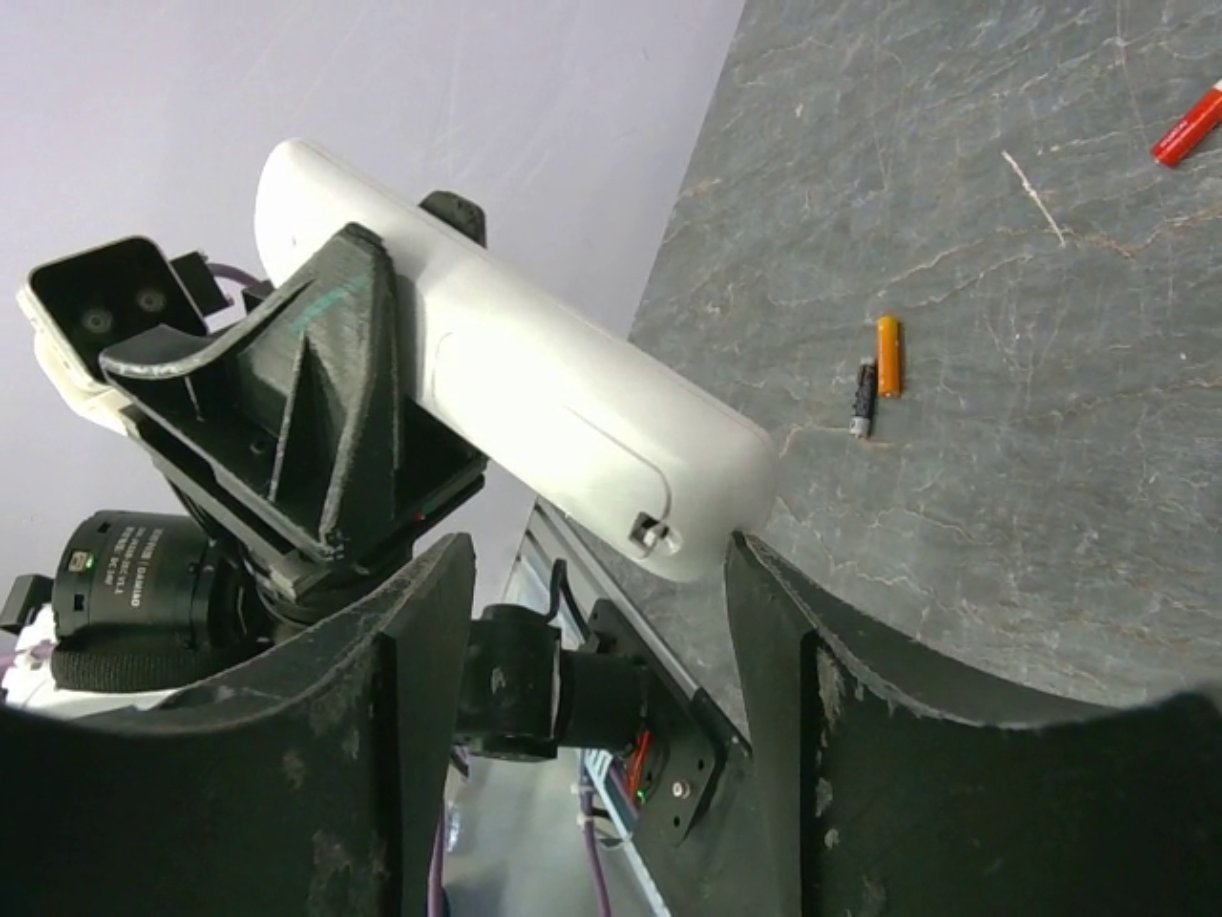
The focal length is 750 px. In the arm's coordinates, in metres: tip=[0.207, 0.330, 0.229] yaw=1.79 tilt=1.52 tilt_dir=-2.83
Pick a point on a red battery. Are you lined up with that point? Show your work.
Red battery: pixel (1180, 132)
Going straight down, the gripper lands at: (623, 557)
Error right in the picture ≈ 0.082 m
Error up in the picture ≈ 0.181 m
Picture right, in the arm's axes = (cos(yaw), sin(yaw)) = (cos(1.79), sin(1.79)) = (-0.217, 0.976)
Picture up, in the arm's axes = (-sin(yaw), cos(yaw)) = (-0.976, -0.217)
Move = error right × picture right + error up × picture up = 0.082 × (-0.217, 0.976) + 0.181 × (-0.976, -0.217) = (-0.194, 0.041) m
Goal = tip + move = (0.207, 0.330) + (-0.194, 0.041) = (0.013, 0.371) m
Distance to move = √((-0.194)² + 0.041²) = 0.198 m
Lined up (within 0.02 m)? 0.198 ≥ 0.02, so no
